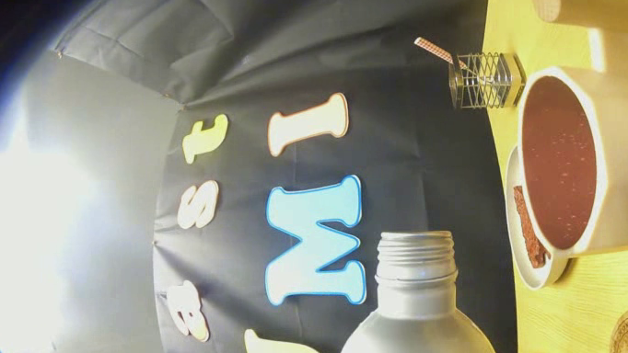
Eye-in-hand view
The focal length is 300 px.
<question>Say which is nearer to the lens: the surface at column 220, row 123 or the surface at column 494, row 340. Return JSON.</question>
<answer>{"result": "surface at column 494, row 340"}</answer>
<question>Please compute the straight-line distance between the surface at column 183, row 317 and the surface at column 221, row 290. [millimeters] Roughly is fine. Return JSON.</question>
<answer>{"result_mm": 270}</answer>
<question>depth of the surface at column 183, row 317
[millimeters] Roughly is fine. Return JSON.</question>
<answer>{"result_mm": 903}</answer>
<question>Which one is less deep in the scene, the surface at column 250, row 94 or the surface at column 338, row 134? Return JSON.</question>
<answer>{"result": "surface at column 338, row 134"}</answer>
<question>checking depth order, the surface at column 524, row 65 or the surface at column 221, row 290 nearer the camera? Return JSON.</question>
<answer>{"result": "surface at column 524, row 65"}</answer>
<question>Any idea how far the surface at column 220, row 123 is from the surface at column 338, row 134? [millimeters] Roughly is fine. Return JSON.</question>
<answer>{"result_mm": 550}</answer>
